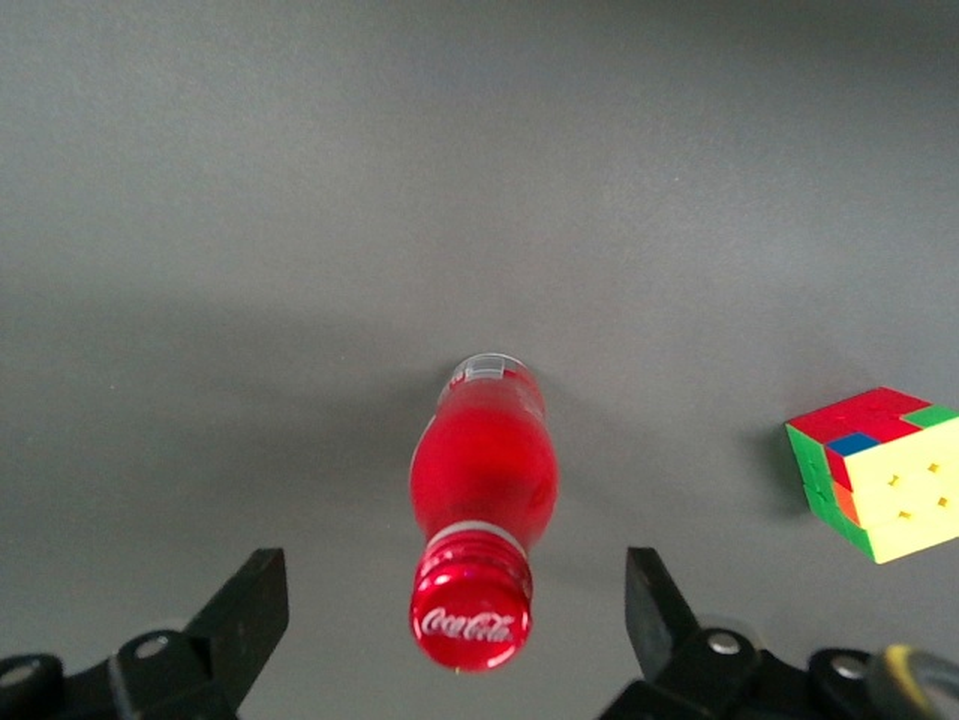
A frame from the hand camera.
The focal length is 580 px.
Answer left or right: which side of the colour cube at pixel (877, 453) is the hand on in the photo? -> left
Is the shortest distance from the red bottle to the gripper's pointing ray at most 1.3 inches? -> yes
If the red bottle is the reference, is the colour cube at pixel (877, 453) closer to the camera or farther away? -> farther
